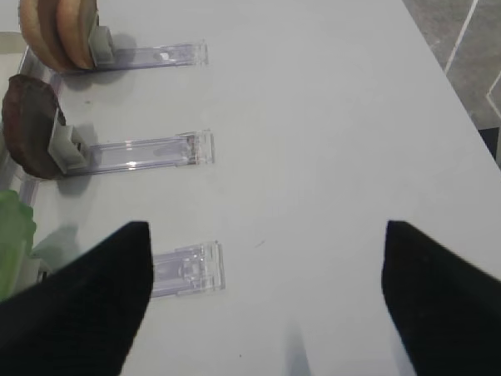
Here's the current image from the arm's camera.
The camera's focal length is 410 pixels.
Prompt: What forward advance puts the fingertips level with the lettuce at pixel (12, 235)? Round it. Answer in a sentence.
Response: Moving straight along its axis, the tool tip reaches the level of the lettuce at pixel (12, 235) after 6 inches.

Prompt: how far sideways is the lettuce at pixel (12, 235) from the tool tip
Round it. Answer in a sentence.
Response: Taken left-right from the claw, the lettuce at pixel (12, 235) is located 7 inches to the left.

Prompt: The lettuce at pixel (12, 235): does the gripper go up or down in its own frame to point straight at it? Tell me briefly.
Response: You'd move down.

